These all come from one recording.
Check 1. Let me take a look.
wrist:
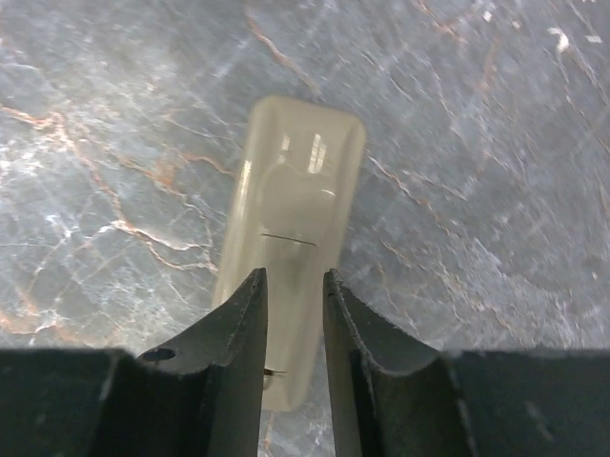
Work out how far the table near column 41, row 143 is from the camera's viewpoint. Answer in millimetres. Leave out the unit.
162

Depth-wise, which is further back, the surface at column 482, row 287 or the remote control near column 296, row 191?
surface at column 482, row 287

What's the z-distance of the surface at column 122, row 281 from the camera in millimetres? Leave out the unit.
175

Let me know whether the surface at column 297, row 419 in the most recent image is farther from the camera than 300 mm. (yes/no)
No.

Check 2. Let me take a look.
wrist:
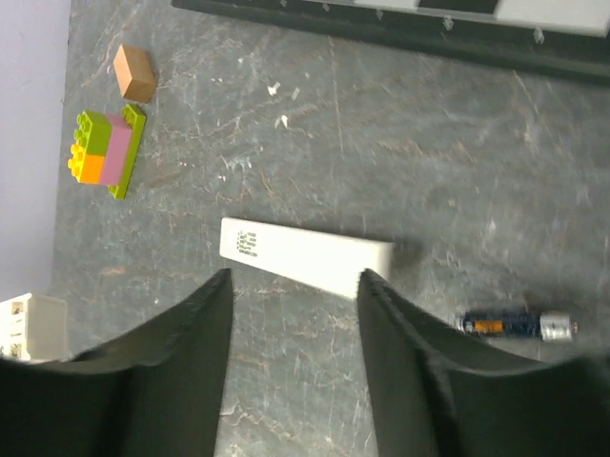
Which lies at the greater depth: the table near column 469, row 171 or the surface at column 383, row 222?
surface at column 383, row 222

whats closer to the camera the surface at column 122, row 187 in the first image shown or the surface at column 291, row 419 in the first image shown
surface at column 122, row 187 in the first image shown

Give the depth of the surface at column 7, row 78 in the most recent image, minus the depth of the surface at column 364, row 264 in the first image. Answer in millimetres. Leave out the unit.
422

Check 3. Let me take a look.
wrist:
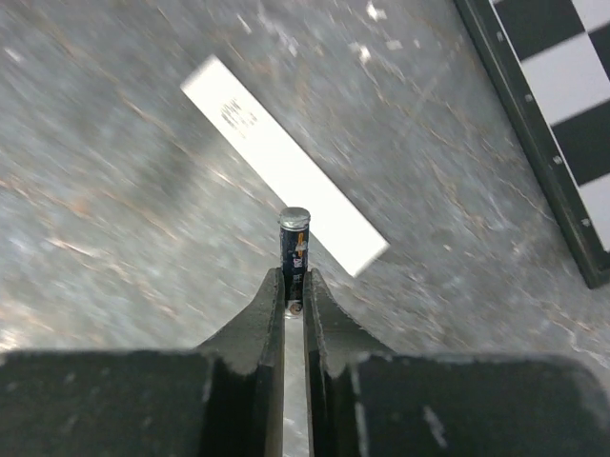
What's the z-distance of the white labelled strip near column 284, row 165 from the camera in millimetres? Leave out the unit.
243

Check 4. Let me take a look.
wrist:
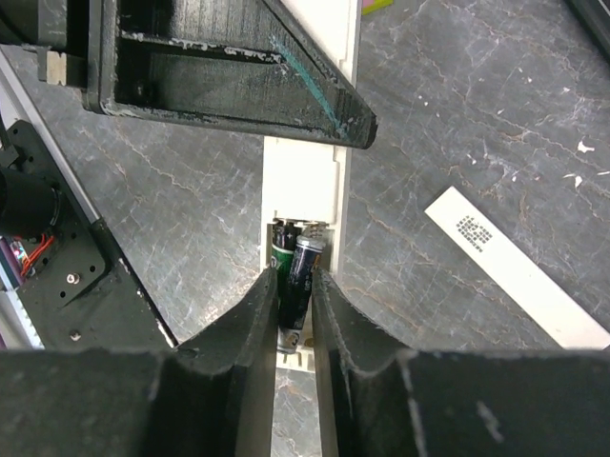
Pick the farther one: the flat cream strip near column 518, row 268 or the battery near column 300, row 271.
flat cream strip

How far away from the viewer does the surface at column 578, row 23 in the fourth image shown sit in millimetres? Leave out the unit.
310

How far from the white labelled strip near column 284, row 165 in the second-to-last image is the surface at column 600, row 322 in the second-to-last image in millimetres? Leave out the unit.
201

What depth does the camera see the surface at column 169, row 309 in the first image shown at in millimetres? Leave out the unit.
181

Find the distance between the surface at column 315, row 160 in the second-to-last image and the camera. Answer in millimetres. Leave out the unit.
243

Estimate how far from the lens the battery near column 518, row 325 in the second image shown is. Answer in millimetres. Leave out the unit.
151

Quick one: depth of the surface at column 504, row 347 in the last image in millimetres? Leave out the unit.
296

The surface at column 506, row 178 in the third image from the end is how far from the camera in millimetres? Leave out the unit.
162

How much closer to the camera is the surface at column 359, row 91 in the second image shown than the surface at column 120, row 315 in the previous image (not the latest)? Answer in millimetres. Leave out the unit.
41

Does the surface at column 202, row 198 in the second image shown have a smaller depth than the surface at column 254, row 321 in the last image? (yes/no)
No.

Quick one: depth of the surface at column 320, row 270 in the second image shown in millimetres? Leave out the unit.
230

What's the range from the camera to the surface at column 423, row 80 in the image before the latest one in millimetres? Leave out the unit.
237

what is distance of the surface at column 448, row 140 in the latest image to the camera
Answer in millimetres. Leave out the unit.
324

